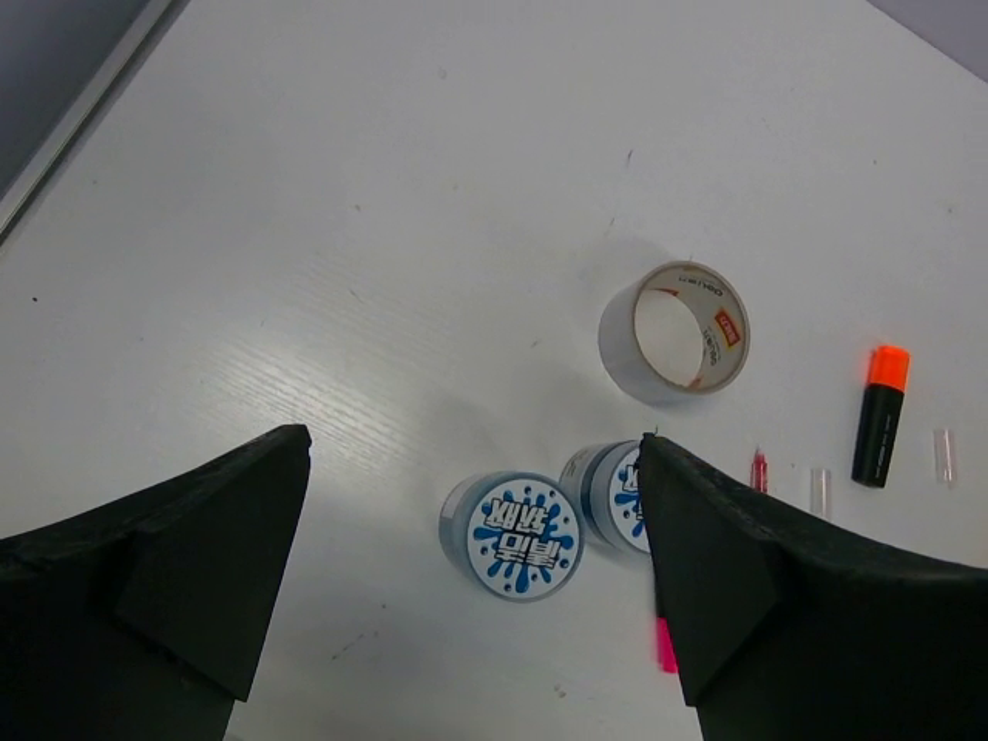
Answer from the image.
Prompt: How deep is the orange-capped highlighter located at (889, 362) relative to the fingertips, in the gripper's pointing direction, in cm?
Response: 21.1 centimeters

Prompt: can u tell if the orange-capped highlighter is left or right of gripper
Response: right

